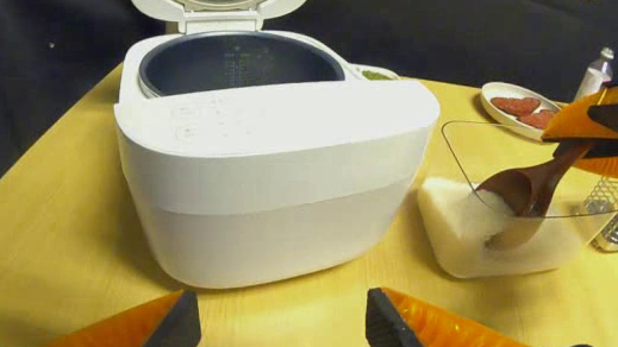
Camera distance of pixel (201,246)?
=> 249 millimeters
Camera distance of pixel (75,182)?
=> 385 millimeters
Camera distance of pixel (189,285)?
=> 292 millimeters
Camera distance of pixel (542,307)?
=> 331 millimeters
